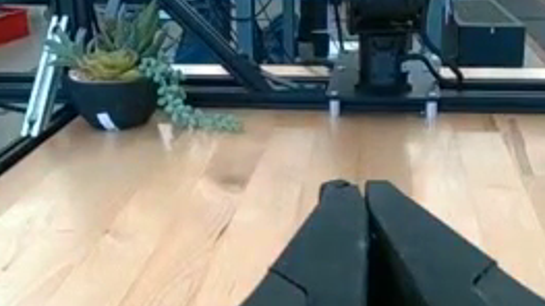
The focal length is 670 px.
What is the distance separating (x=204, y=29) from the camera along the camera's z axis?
2.491 feet

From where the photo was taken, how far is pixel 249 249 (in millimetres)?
488

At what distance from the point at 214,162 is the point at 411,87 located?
25.9cm

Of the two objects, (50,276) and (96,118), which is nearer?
(50,276)

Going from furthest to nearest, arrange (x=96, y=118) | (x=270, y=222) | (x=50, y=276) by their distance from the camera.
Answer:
(x=96, y=118) → (x=270, y=222) → (x=50, y=276)

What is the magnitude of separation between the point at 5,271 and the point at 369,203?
433mm

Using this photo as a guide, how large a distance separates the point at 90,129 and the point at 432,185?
0.373 meters

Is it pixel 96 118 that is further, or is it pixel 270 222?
pixel 96 118

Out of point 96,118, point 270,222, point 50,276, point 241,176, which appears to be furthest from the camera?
point 96,118

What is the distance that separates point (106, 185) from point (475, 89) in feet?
1.424

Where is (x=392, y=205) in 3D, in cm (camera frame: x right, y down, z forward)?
(1.7, 0.7, 9.3)

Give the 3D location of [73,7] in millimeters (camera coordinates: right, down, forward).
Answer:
(-224, -166, 761)

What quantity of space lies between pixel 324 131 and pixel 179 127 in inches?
6.17

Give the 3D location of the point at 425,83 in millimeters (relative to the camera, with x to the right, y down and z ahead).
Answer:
(180, -82, 780)

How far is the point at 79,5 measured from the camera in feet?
2.499

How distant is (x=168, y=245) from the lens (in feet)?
1.639

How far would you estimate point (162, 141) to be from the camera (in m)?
0.694

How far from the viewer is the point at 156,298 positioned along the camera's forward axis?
436 millimetres

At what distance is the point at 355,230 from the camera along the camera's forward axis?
8.5cm

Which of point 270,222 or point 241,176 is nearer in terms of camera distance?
point 270,222

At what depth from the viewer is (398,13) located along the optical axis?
2.338 ft

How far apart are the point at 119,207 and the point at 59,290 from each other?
0.120 meters

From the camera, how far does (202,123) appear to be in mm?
734
